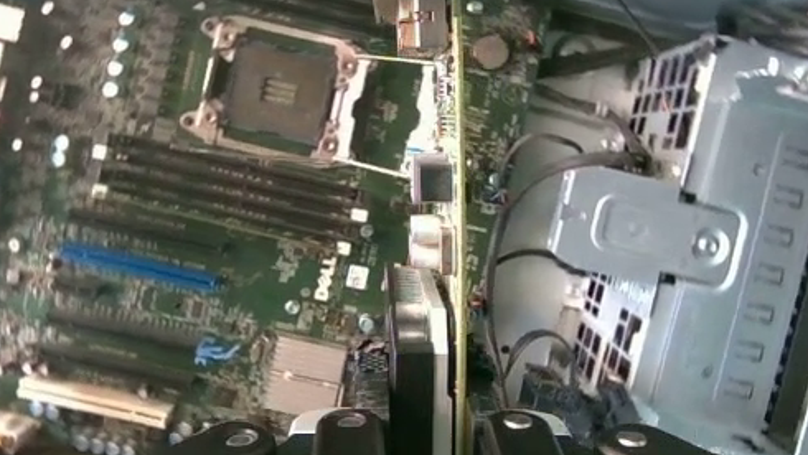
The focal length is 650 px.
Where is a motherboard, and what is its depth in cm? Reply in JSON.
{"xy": [226, 154], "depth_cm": 37.4}
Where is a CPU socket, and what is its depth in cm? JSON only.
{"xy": [282, 91], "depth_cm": 37.4}
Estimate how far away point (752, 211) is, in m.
0.31
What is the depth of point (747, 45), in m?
0.31
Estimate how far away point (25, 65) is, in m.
0.37
